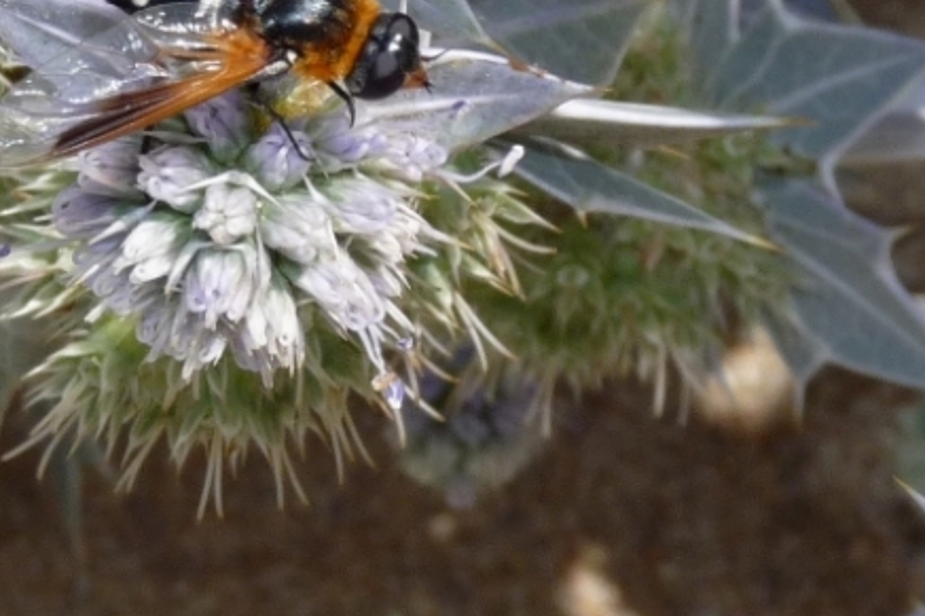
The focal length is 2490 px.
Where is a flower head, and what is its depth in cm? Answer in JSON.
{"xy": [257, 274], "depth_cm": 11.0}
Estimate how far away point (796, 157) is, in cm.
14.8
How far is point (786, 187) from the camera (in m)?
0.147
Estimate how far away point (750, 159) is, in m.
0.145
